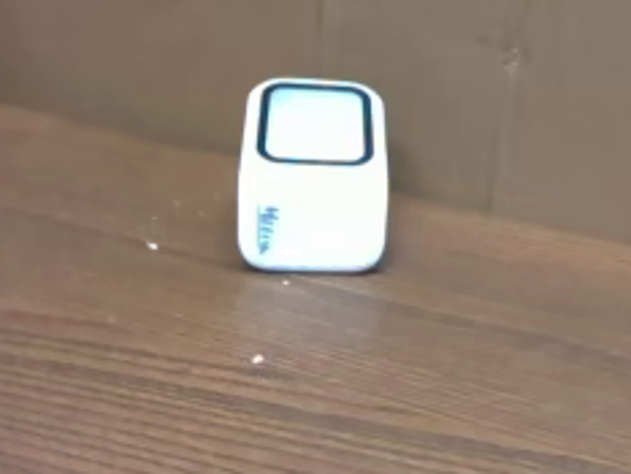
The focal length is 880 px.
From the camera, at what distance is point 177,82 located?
0.742m

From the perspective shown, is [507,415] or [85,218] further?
[85,218]

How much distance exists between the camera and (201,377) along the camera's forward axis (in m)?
0.449

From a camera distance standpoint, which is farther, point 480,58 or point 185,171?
point 185,171

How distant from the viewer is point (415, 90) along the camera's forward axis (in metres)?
0.644

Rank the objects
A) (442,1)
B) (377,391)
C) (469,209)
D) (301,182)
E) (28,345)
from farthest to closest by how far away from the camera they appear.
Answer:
1. (469,209)
2. (442,1)
3. (301,182)
4. (28,345)
5. (377,391)

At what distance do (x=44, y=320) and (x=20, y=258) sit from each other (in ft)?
0.255

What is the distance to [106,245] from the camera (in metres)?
0.581

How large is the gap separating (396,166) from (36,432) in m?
0.350

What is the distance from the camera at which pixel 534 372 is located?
457mm

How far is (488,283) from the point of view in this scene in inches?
21.60

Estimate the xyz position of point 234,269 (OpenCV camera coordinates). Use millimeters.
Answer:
(-47, 20, 555)

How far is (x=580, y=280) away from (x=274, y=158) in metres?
0.209

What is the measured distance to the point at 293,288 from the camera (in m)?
0.535

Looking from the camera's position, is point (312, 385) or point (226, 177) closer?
point (312, 385)

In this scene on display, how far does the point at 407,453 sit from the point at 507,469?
0.046m

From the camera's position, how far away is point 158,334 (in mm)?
485

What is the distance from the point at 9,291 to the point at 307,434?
210 mm

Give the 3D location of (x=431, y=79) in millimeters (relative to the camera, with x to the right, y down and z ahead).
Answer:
(86, -114, 634)

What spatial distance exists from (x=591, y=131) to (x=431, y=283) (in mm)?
163

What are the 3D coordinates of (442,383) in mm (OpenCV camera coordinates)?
(66, 75, 448)

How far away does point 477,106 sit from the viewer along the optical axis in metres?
0.626

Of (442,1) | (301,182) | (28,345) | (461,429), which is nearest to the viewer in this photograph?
(461,429)
